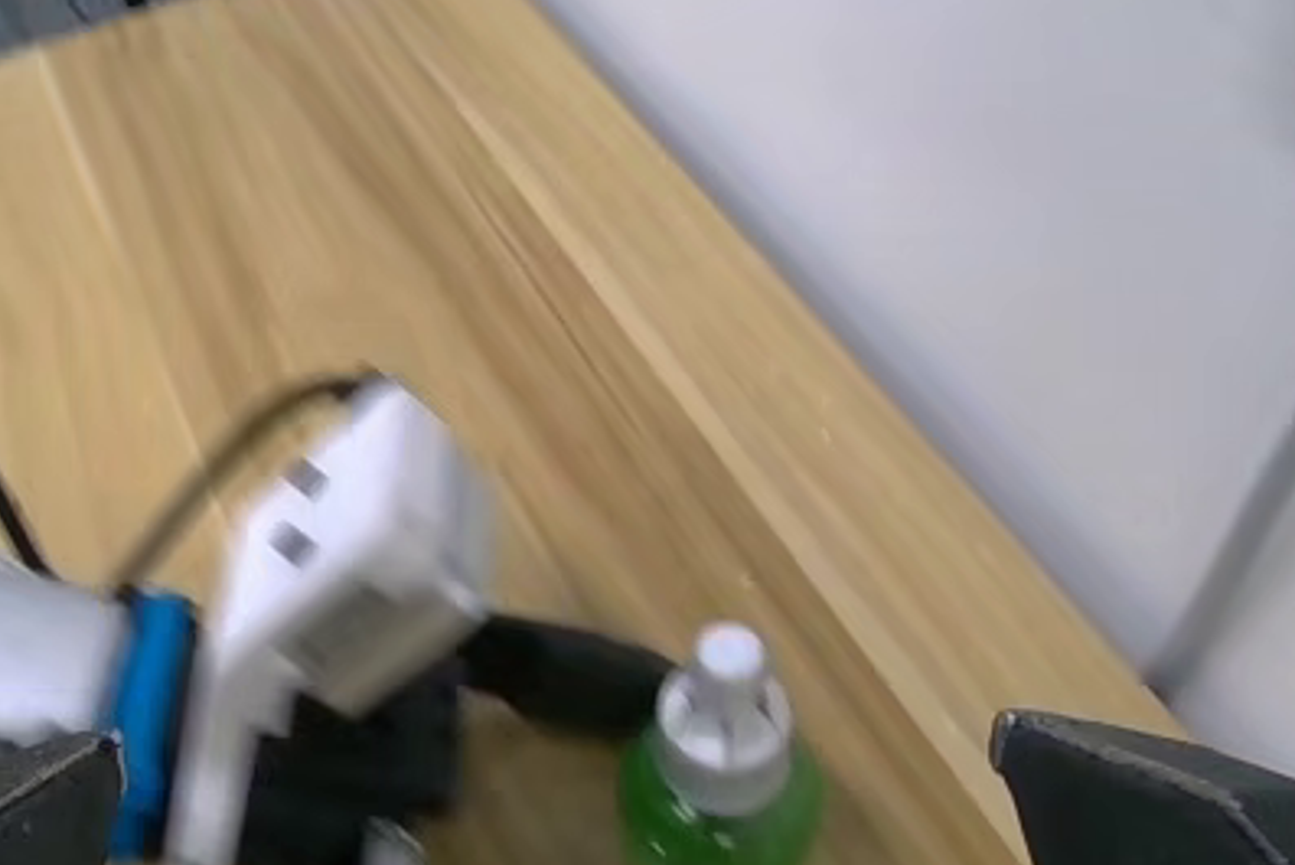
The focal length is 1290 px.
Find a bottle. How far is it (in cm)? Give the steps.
Location: (722, 794)
Edge pixels: (648, 733), (817, 818)
Apparent size = sqrt((817 - 648)^2 + (818 - 733)^2) = 189 px
Physical size: about 4.5 cm
Depth = focal length * physical size / apparent size = 1290 * 4.5 / 189 = 30.7 cm
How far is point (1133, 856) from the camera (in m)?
0.085
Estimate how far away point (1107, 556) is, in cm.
35.2
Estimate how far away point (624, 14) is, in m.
0.528
